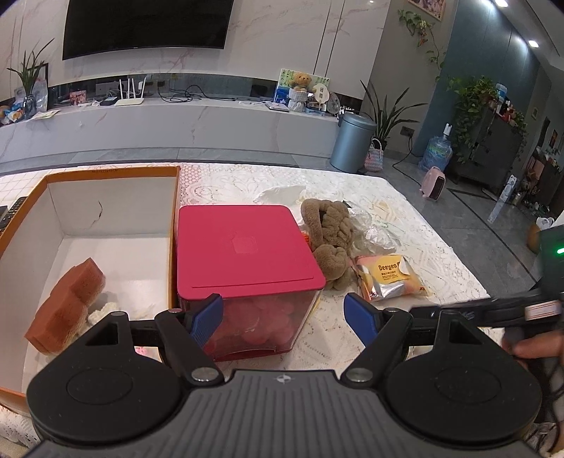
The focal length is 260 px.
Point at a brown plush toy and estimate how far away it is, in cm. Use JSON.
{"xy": [329, 239], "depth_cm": 35.8}
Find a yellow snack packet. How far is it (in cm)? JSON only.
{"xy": [387, 277], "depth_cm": 35.7}
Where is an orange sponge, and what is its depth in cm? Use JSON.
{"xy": [66, 306], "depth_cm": 18.5}
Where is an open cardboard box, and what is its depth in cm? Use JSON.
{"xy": [106, 183], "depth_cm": 29.8}
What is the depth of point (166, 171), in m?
0.320
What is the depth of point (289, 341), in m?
0.268
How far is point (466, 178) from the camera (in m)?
2.628
